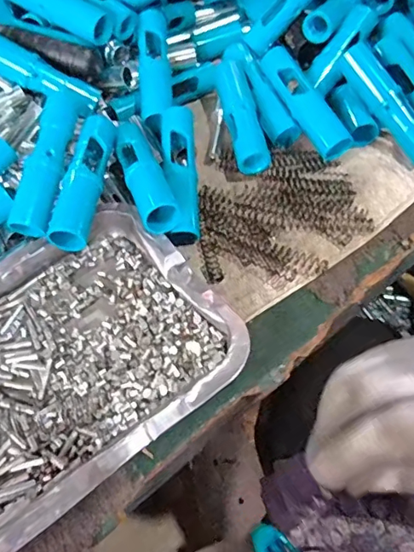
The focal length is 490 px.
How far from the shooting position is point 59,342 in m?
0.363

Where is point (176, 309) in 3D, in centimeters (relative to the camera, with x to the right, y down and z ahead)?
(-2.3, 2.5, 36.9)

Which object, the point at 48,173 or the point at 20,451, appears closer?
the point at 20,451

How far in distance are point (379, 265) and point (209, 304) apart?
15.1cm

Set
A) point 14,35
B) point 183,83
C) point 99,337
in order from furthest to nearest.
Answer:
point 183,83
point 14,35
point 99,337

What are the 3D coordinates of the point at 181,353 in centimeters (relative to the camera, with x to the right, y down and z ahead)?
(-1.8, 5.5, 34.7)

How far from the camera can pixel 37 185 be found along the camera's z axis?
382 millimetres

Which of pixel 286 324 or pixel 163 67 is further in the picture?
pixel 163 67

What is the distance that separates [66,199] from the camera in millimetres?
368

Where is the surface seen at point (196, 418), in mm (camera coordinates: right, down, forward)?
(-8, 99, 341)

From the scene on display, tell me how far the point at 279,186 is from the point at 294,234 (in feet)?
0.154

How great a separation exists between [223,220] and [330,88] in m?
0.181

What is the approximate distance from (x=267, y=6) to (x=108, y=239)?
304 millimetres

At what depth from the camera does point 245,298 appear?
38.8 centimetres

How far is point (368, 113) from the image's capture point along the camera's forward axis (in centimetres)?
45.1

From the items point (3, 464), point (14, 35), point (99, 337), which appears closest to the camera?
point (3, 464)

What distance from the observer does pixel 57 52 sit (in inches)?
17.34

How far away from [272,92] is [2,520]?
41.1 cm

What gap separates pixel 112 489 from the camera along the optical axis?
1.036 ft

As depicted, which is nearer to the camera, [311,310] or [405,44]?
[311,310]

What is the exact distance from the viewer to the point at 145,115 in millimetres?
440

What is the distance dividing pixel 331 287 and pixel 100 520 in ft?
0.765

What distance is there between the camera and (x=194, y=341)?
35.2cm
